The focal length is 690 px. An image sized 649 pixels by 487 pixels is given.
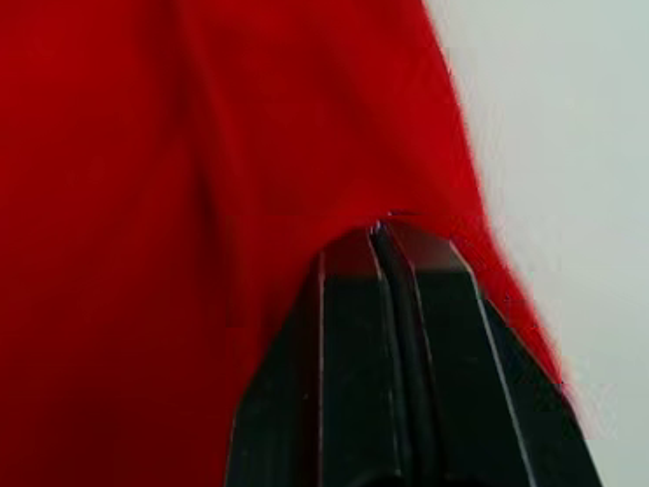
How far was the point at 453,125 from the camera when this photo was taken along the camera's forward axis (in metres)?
0.115

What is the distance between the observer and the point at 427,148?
0.357 ft

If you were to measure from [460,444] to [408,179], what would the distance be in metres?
0.055

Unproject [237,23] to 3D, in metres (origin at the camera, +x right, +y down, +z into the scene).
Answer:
(-0.016, -0.039, 0.120)

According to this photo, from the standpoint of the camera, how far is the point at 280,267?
0.096 meters

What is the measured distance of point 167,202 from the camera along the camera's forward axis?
10.4 cm

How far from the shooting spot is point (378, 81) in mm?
113

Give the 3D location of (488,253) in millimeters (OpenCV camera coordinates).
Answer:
(26, 1, 110)

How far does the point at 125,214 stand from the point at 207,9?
4.3 centimetres

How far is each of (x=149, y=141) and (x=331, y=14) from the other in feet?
0.131

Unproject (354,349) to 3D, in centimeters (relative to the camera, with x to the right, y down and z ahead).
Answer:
(0.3, 1.0, 6.4)

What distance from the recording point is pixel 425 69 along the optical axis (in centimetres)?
11.7

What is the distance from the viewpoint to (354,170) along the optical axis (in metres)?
0.107

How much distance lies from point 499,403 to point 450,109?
0.219ft

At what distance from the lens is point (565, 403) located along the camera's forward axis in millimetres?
62

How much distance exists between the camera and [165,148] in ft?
0.357
